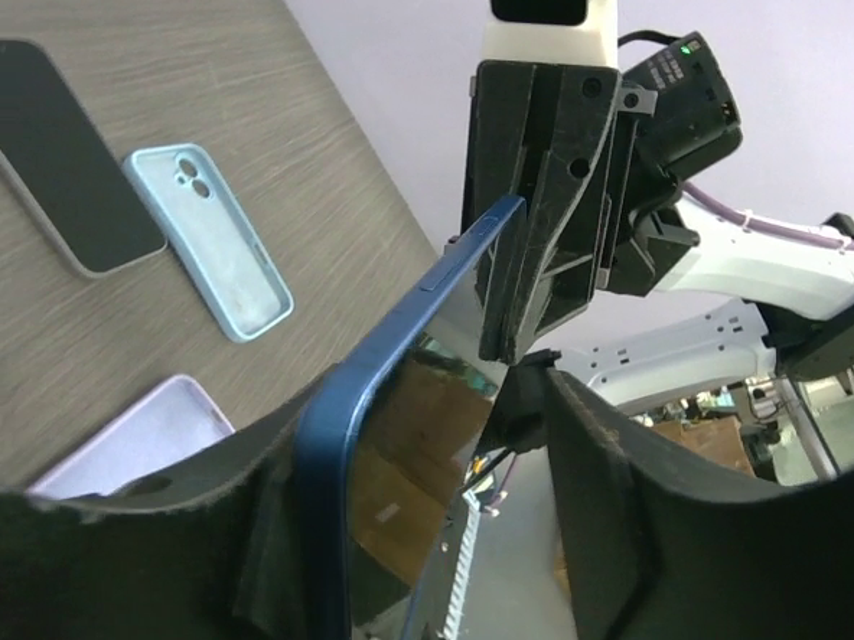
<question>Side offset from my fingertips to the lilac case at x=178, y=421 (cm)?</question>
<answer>Left: 16.9cm</answer>
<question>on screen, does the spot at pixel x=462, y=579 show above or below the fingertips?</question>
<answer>Below</answer>
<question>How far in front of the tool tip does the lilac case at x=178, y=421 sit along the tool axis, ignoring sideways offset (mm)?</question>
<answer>~85mm</answer>
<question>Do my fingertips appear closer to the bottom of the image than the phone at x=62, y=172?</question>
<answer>Yes</answer>
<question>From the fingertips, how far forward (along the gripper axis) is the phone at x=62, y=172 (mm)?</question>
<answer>~192mm</answer>
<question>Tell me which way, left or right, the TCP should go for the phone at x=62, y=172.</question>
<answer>Left</answer>
